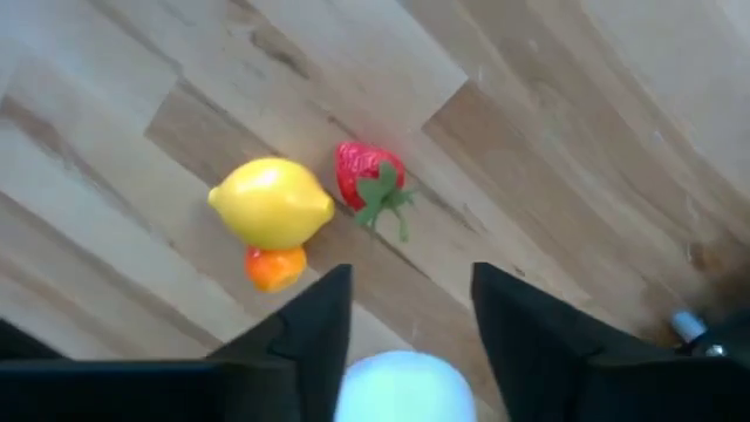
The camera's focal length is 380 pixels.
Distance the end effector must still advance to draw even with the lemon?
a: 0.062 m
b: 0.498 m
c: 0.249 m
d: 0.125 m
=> a
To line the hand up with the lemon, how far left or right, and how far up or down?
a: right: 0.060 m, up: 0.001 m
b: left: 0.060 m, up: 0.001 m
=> b
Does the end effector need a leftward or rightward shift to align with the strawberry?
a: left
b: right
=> a
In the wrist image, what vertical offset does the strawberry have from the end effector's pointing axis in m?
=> Up: 0.012 m
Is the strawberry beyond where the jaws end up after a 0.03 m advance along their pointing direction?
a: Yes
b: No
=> a
